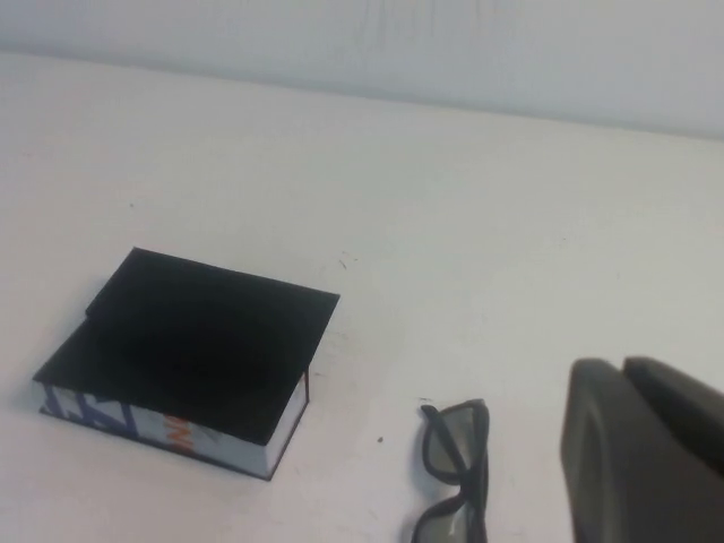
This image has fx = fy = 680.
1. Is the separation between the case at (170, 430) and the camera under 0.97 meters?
Yep.
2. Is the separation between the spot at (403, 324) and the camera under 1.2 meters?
Yep.
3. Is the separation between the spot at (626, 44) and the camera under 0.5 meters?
Nope.
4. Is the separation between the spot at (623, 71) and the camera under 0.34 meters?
Nope.
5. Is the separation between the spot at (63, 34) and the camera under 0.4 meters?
Nope.
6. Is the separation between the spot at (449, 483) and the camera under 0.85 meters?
Yep.
